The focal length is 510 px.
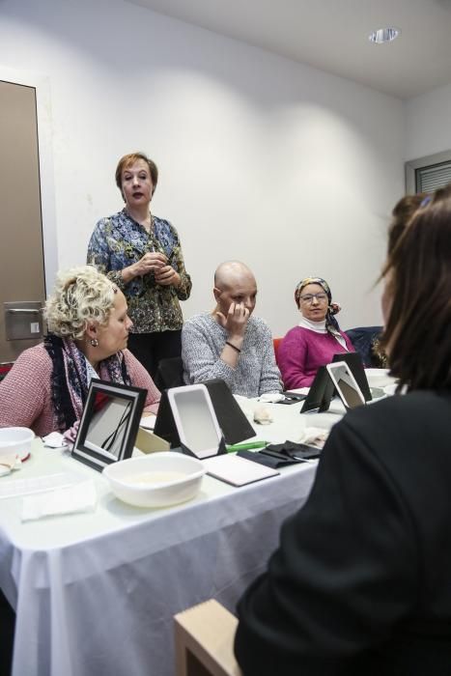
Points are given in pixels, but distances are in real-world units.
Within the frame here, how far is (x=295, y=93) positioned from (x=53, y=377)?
329cm

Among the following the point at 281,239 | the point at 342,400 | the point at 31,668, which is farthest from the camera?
the point at 281,239

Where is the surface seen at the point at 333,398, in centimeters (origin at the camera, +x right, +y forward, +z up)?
(40, 186, -22)

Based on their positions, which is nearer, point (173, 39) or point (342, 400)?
point (342, 400)

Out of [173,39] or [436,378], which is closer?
[436,378]

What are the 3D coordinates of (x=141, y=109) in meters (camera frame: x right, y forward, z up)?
(-0.51, 3.10, 1.39)

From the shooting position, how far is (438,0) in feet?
10.2

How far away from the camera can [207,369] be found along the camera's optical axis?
7.04ft

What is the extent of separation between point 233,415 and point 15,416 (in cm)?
63

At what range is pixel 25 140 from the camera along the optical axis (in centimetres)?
257

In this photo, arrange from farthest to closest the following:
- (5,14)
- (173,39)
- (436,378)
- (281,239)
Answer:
1. (281,239)
2. (173,39)
3. (5,14)
4. (436,378)

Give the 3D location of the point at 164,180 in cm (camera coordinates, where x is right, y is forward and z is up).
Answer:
(-39, 323, 100)

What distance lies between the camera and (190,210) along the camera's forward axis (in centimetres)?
336

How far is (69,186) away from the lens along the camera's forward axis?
9.30ft

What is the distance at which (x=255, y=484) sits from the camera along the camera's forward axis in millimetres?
1021

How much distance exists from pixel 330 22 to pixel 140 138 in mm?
1494

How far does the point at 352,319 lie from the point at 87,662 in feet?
13.1

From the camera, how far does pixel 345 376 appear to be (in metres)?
1.70

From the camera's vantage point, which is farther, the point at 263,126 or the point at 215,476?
the point at 263,126

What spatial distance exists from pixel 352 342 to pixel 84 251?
1970mm

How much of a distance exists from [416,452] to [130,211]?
229cm

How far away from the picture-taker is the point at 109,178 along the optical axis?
2.99 metres

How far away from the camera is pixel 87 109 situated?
2.89m
